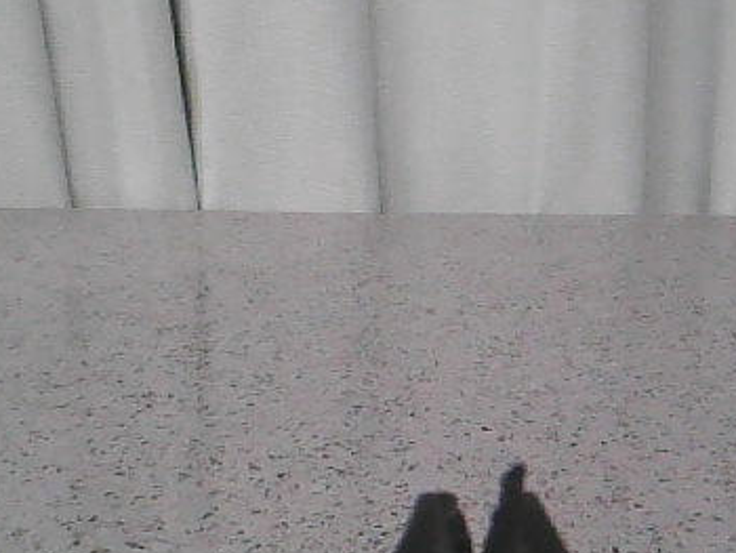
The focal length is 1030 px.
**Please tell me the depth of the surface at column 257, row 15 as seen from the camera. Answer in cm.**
57.1 cm or so.

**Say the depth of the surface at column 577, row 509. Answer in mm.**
Close to 311 mm.

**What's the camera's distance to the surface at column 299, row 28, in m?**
Approximately 0.574 m.

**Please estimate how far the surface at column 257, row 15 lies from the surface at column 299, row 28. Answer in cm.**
Roughly 2.3 cm in a straight line.

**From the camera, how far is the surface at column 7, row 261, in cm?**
Close to 54.9 cm.

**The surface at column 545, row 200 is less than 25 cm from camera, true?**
No.

